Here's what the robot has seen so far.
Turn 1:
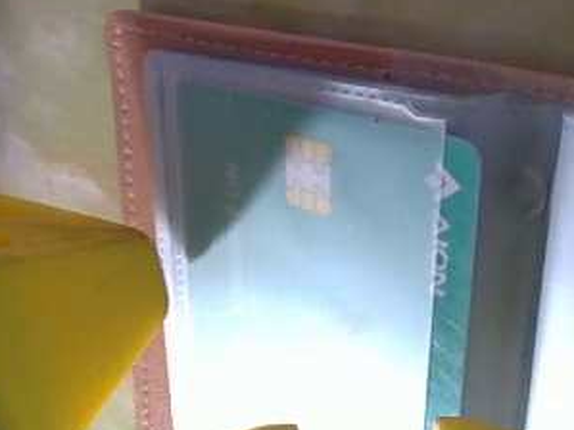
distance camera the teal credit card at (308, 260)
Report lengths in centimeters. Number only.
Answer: 11.8
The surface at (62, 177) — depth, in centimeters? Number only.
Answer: 17.0
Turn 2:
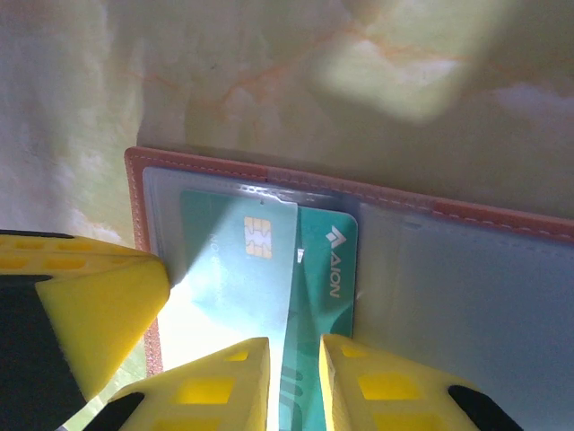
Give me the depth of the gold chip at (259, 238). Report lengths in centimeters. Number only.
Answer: 9.7
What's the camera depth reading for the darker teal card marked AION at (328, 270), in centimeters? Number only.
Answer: 8.9
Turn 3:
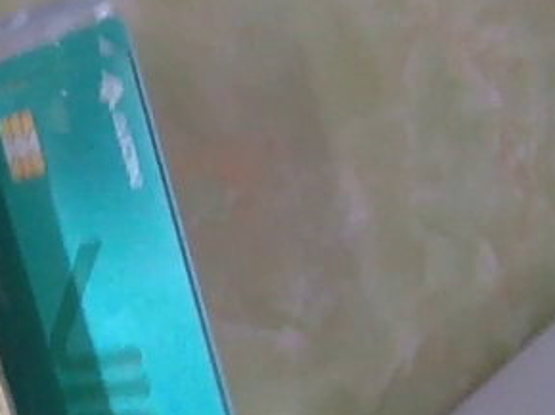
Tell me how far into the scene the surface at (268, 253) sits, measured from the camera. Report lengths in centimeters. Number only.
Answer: 20.0
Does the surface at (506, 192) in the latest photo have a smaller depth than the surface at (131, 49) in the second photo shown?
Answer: Nope
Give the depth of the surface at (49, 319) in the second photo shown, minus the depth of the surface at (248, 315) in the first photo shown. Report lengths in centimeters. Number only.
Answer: -4.9
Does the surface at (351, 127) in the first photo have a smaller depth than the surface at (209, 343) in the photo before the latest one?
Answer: Yep
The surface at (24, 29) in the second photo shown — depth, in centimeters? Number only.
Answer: 13.5
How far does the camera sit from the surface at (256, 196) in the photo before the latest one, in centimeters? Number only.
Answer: 9.4
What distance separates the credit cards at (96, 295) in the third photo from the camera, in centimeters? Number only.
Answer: 12.7
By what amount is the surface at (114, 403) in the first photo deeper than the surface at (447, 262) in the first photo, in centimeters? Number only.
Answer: 8.9
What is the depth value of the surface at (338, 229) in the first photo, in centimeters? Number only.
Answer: 11.2
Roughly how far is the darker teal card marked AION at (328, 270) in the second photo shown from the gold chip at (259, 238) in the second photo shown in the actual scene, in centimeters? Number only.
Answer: 2.2
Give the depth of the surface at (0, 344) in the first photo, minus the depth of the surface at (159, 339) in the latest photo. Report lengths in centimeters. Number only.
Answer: -2.3
